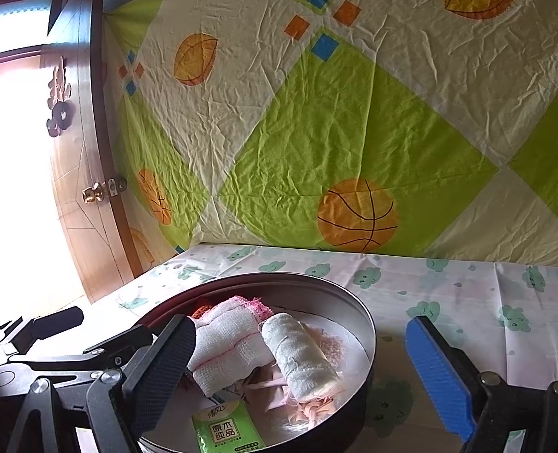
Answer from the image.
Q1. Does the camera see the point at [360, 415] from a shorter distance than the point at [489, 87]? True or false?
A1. True

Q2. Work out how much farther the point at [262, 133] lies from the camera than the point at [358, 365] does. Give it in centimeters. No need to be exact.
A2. Close to 25 cm.

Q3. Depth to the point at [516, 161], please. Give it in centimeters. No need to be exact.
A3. It's 30 cm away.

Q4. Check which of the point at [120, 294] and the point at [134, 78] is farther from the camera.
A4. The point at [134, 78] is further away.

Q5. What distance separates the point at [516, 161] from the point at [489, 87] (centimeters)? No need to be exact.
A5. The distance is about 12 cm.

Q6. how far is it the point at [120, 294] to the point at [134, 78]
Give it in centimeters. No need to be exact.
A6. 57 cm

